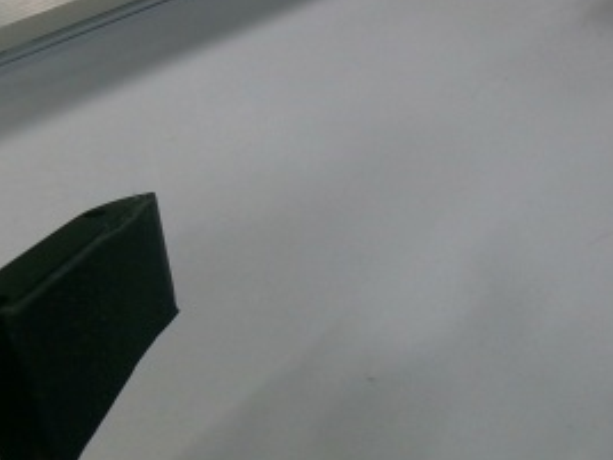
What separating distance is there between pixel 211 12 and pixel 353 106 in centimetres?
9.4

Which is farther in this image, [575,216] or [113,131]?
[113,131]

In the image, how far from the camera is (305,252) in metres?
0.157

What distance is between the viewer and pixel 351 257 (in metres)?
0.155

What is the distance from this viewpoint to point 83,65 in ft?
0.726

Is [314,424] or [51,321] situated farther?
[314,424]

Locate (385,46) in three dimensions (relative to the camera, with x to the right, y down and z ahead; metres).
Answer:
(0.036, -0.082, 0.219)

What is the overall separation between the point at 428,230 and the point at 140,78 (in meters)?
0.136

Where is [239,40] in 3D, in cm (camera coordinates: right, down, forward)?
(-3.0, -8.5, 22.7)

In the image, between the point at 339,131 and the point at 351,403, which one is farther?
the point at 339,131

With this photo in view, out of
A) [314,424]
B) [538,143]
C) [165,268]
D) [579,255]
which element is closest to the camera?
[165,268]

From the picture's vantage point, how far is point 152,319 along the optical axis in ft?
0.295

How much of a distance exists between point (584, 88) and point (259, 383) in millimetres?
175

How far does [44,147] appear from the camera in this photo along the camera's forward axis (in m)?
0.192

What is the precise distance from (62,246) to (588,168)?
168 millimetres

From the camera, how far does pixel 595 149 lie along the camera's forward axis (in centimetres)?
17.5

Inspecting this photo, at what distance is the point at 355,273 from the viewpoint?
0.496ft

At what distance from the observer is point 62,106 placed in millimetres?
206

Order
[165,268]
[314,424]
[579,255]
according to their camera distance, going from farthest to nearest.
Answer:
[579,255], [314,424], [165,268]

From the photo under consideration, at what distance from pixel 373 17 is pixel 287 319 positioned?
0.523ft

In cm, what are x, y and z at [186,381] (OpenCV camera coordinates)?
(-3.1, 4.0, 13.6)

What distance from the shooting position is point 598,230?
0.505 feet

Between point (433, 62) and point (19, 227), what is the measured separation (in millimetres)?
168
